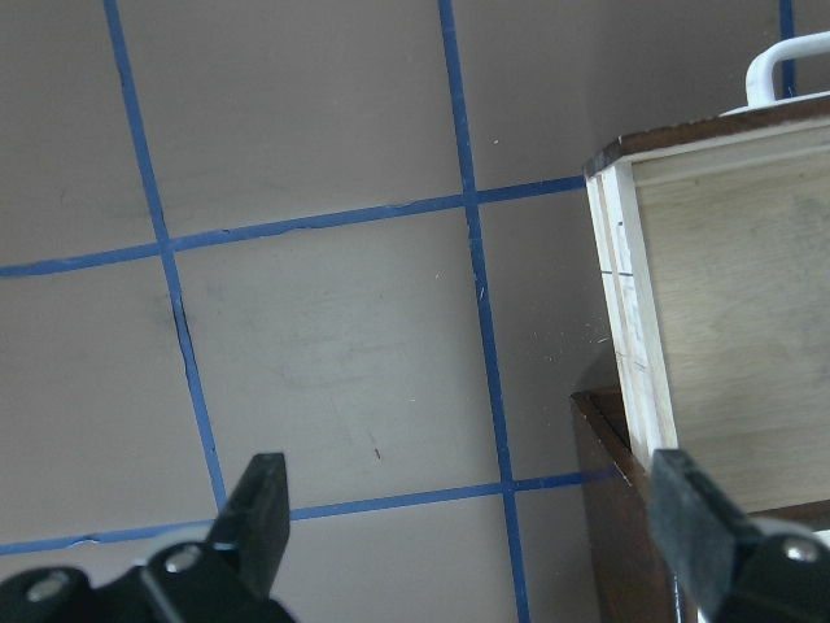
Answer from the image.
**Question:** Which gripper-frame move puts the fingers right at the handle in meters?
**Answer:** right: 0.17 meters / up: 0.14 meters / forward: 0.17 meters

